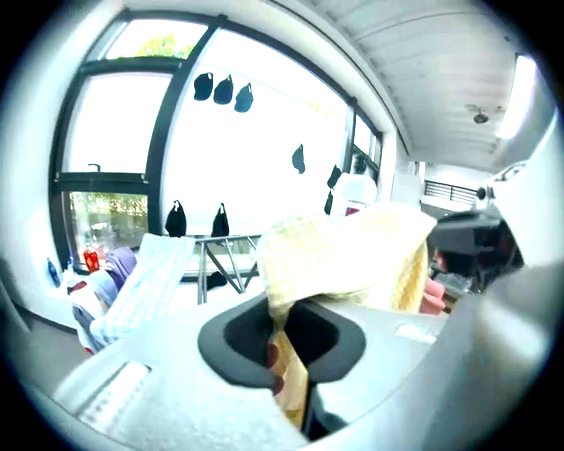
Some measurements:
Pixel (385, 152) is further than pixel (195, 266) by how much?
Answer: 0.77 m
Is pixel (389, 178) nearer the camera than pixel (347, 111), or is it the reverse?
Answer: pixel (347, 111)
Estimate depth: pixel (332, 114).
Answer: 1.21 m
